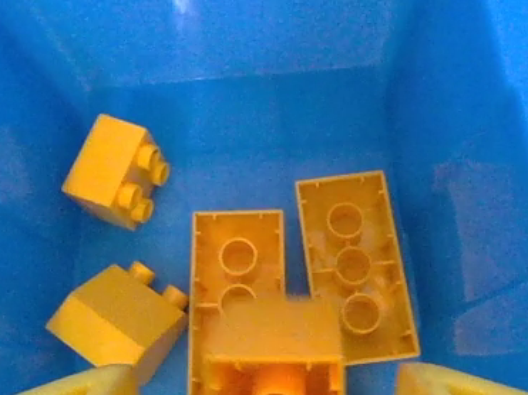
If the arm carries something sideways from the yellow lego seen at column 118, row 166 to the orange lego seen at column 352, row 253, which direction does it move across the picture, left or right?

Right

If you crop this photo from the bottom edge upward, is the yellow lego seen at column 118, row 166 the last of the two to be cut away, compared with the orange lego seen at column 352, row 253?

Yes

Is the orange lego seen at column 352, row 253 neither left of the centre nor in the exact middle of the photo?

Yes

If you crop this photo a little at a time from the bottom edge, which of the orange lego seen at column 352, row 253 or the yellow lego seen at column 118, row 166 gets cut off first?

The orange lego

